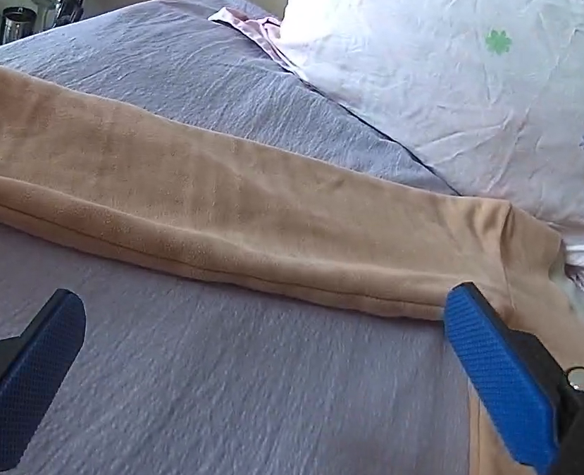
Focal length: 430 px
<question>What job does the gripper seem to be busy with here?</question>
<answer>It seems to be handling or folding a tan piece of clothing or fabric laid out on a bed.</answer>
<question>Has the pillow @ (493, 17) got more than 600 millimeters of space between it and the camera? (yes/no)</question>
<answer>no</answer>
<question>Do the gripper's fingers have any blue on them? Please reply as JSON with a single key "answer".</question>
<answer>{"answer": "yes"}</answer>
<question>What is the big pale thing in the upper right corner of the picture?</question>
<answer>A white pillow</answer>
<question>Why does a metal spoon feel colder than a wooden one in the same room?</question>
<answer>Metal conducts heat away from your hand faster than wood does.</answer>
